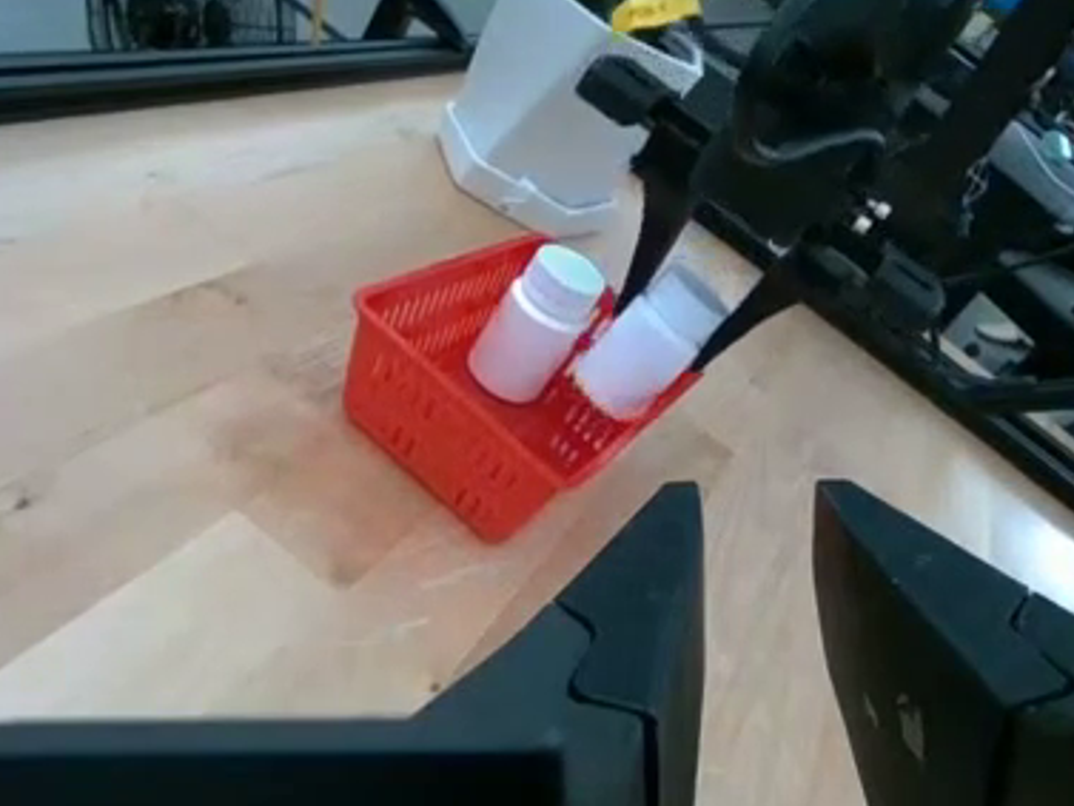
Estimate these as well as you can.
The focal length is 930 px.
how wide would u say the white cylinder at pixel (539, 314) is
(a) 3.8 cm
(b) 0.4 cm
(c) 1.8 cm
(d) 0.9 cm
=> (a) 3.8 cm
Let me know the depth of the white cylinder at pixel (539, 314).
(a) 21.9 cm
(b) 41.7 cm
=> (b) 41.7 cm
Estimate the physical length of the white cylinder at pixel (539, 314) from the picture.
(a) 12.1 cm
(b) 18.8 cm
(c) 7.8 cm
=> (c) 7.8 cm
I want to know how far the red basket at pixel (497, 454) is from the white cylinder at pixel (539, 314).
(a) 2.9 cm
(b) 1.7 cm
(c) 5.0 cm
(d) 8.7 cm
=> (d) 8.7 cm
